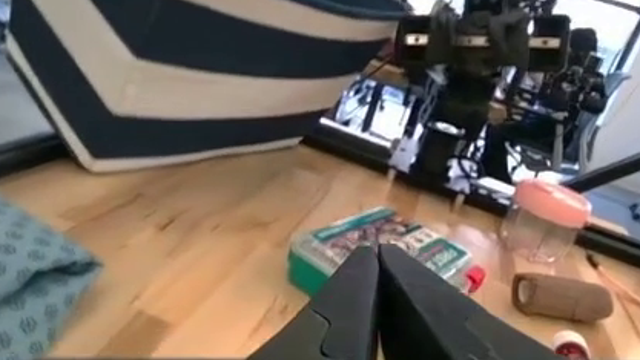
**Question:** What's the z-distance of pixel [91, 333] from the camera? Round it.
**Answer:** 12 inches.

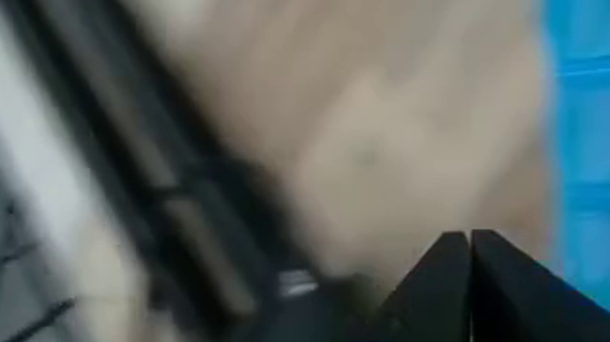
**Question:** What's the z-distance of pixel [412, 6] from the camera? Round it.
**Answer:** 8 inches.

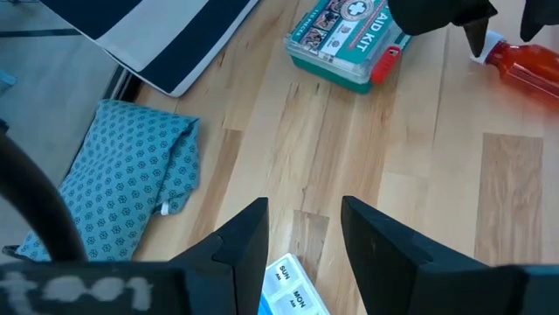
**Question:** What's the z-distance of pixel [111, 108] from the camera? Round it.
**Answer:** 16 inches.

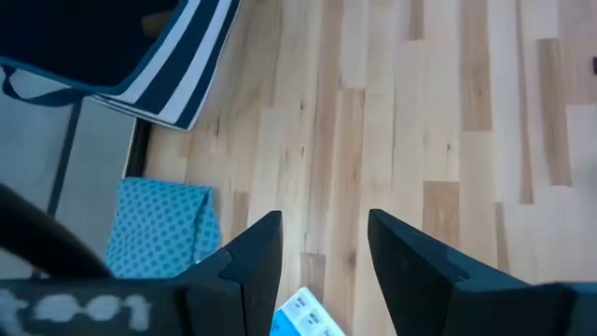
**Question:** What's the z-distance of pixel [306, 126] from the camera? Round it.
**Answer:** 20 inches.

